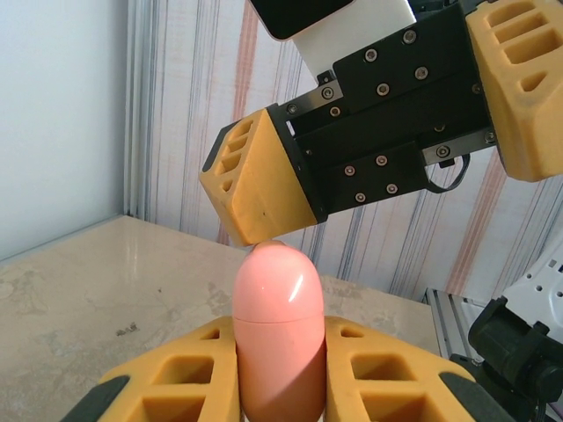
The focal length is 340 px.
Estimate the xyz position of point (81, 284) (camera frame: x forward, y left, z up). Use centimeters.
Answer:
(54.6, 31.6, -12.2)

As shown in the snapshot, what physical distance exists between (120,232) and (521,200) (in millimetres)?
803

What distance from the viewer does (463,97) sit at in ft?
0.453

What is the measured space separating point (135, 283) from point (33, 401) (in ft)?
0.762

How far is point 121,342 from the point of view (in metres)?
0.446

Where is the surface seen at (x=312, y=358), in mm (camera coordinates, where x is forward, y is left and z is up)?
(72, -7, -31)

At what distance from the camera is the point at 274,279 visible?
0.074m

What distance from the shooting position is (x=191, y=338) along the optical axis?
0.076 metres

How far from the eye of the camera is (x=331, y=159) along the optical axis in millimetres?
170

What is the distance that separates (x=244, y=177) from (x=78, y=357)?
0.420 m

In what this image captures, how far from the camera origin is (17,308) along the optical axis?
18.66 inches

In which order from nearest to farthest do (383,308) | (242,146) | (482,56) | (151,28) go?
(482,56) < (242,146) < (383,308) < (151,28)

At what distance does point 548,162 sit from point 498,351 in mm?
389

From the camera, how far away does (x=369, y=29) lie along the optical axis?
0.480 feet

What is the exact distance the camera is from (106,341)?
44.3 centimetres

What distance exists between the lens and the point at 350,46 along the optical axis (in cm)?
15.2

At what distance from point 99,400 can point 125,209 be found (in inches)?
35.66

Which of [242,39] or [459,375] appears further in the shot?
[242,39]

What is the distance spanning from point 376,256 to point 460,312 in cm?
19.0

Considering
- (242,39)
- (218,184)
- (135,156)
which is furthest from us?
(135,156)

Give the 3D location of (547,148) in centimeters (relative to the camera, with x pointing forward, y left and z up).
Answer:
(7.0, -5.6, 1.3)

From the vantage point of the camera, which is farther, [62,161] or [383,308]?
[62,161]

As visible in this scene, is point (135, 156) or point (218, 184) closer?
point (218, 184)
